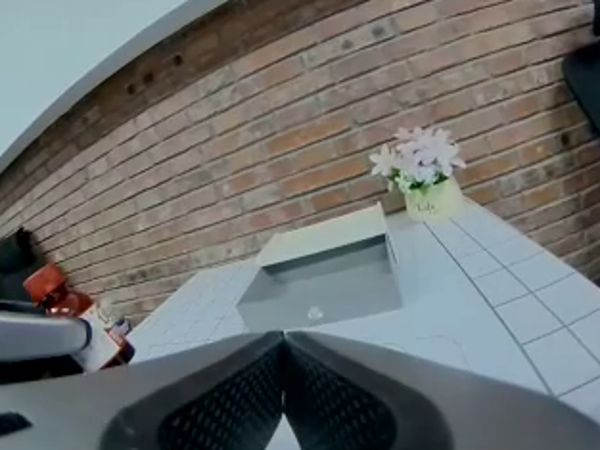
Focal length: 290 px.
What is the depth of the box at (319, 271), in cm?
51.4
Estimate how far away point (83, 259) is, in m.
1.078
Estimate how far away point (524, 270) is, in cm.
30.2
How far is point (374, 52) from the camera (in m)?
0.657
